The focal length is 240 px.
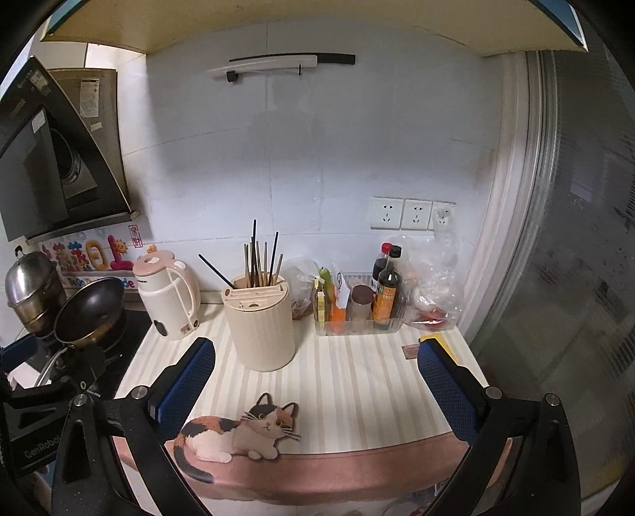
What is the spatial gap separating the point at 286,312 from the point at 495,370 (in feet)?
2.299

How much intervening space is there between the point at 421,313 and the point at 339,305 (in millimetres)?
241

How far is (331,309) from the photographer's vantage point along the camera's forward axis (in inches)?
25.33

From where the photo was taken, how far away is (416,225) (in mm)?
659

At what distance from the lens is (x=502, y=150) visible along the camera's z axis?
43.9 cm

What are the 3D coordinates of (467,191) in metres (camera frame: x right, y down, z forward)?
(0.450, -0.236, 0.601)

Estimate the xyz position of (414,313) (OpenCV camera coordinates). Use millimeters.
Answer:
(279, 121, 650)

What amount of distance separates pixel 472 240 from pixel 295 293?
594 millimetres

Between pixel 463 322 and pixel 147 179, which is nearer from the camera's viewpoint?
pixel 147 179

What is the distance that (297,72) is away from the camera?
0.429 meters

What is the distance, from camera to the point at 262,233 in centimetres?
66.2

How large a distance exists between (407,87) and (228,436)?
2.967 feet

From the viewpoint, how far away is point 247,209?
0.622m

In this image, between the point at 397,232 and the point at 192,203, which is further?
the point at 397,232

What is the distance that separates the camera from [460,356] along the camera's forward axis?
1.892 ft

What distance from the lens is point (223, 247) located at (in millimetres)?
682

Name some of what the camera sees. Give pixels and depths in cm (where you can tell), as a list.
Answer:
- plastic bag [432,286]: 61.0 cm
- cream utensil holder [260,326]: 48.1 cm
- wok [89,312]
- striped counter mat [357,389]: 52.1 cm

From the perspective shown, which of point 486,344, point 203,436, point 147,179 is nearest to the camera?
point 203,436
